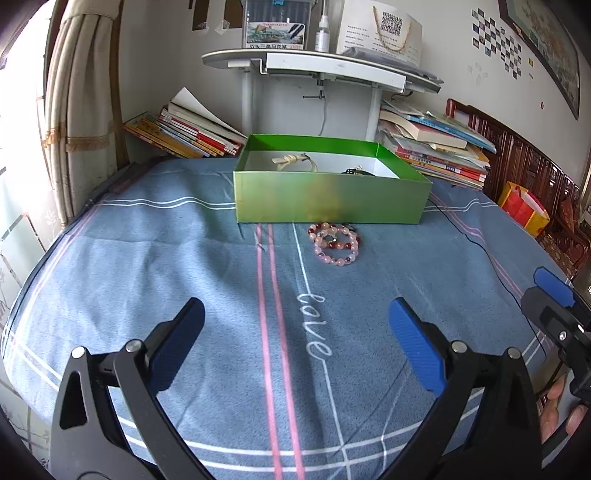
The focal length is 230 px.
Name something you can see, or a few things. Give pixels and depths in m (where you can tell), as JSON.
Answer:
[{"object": "bed", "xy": [184, 258], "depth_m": 0.231}, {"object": "bead bracelets", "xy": [336, 245]}, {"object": "small white desk", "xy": [321, 66], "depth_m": 0.290}, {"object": "green box", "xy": [332, 201], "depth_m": 0.285}]

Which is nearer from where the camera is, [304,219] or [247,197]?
[247,197]

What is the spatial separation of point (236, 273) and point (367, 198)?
188mm

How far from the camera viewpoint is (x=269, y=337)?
0.169 meters

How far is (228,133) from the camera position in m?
0.471

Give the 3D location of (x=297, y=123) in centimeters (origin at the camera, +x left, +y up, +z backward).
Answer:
(-0.8, 32.4, -61.0)

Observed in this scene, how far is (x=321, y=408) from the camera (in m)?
0.124

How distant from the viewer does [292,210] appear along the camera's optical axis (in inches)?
11.34

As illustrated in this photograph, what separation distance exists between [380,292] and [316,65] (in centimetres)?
34.1

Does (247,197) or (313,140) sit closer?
(247,197)

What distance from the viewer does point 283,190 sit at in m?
0.269

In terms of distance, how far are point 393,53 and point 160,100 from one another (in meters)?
0.648

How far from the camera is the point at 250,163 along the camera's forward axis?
1.293ft

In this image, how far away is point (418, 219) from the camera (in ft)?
1.038

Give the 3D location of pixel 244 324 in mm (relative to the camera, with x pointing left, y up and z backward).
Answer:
(43, -75, -177)

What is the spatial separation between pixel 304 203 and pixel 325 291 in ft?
0.390

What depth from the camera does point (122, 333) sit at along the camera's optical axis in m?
0.147

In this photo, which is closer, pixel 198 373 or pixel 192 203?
pixel 198 373
